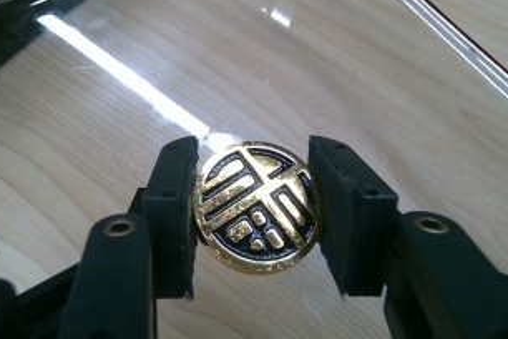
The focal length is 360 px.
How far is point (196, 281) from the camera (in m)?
0.15
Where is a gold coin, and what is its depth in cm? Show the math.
Pixel: (254, 201)
Edges: (228, 148), (287, 267)
Apparent span = √((287 − 228)² + (267 − 148)²) = 133 px
True span ≈ 3.3 cm
Distance = focal length × true span ÷ apparent span = 360 × 3.3 ÷ 133 = 8.9 cm
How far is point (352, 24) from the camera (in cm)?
22.2
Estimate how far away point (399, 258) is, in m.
0.07
